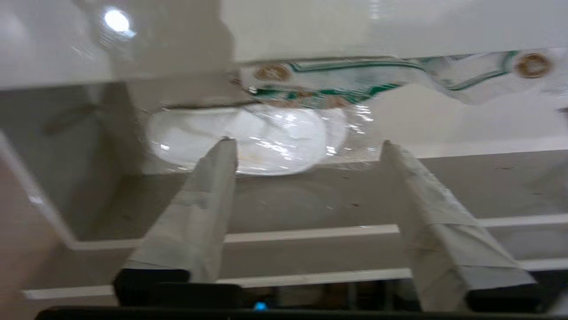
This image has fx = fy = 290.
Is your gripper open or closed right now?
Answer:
It's open.
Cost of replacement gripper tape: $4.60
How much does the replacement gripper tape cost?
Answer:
$4.60
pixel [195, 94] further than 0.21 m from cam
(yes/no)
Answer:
Yes.
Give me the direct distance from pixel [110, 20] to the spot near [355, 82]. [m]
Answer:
0.173 m.
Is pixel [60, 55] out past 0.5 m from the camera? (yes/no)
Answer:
No.
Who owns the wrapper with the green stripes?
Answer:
Can't tell from the photo.
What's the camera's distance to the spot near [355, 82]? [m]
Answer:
0.206 m.
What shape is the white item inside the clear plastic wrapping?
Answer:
It is a long shape with rounded ends.
